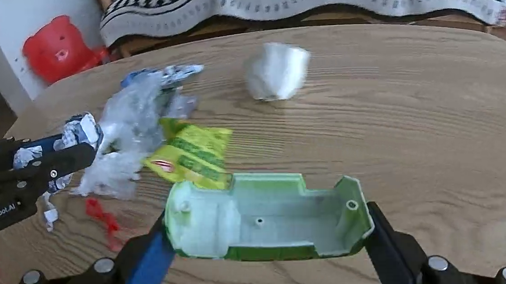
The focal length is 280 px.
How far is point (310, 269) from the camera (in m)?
0.19
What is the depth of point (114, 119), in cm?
26.5
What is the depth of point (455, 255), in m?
0.17
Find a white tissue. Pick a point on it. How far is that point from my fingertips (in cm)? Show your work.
Where the fingertips would meet: at (273, 214), depth ≈ 12.9 cm
White tissue: at (276, 73), depth ≈ 29.0 cm
Ahead = object depth - fingertip depth = 29.0 - 12.9 = 16.1 cm
Right of the fingertips ≈ 0.5 cm
Down from the fingertips ≈ -10.5 cm
Straight-line distance = √(ahead² + right² + down²) = √(16.1² + 0.5² + (-10.5)²) = 19.2 cm
